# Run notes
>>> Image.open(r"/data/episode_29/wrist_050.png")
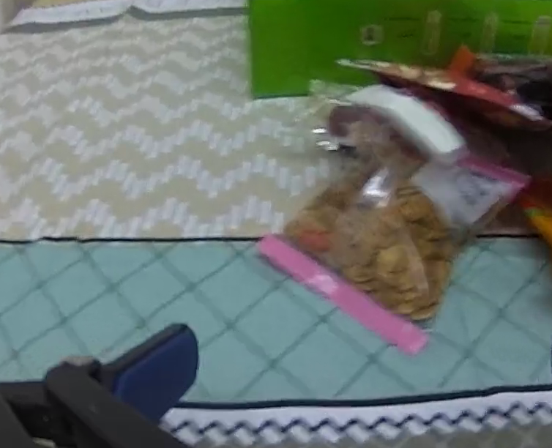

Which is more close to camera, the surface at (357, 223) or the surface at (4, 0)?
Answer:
the surface at (357, 223)
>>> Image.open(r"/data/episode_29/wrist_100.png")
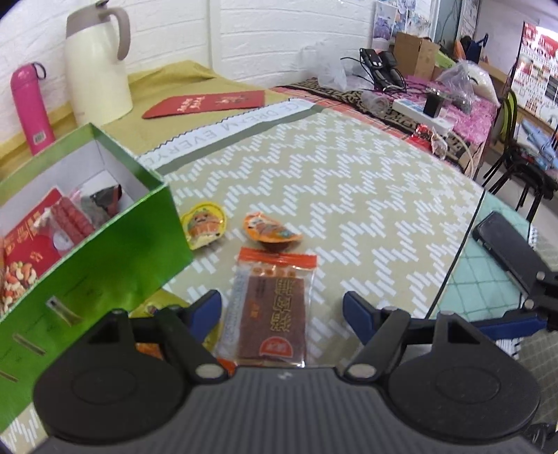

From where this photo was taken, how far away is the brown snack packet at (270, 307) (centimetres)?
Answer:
roughly 15.4 centimeters
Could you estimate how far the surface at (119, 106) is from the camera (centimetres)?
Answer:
roughly 38.3 centimeters
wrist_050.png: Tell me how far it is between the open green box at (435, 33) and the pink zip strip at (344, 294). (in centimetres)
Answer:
roughly 18.1 centimeters
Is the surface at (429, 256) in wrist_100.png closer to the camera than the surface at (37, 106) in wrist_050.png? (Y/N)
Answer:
Y
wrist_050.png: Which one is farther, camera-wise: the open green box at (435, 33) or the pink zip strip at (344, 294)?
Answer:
the open green box
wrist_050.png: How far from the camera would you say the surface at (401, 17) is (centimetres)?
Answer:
roughly 29.7 centimeters
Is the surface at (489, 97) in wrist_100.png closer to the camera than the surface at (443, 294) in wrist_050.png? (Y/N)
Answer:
N
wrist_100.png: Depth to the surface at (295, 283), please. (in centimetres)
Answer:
roughly 16.6 centimeters
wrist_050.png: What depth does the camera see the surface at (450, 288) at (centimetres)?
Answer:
roughly 21.7 centimeters
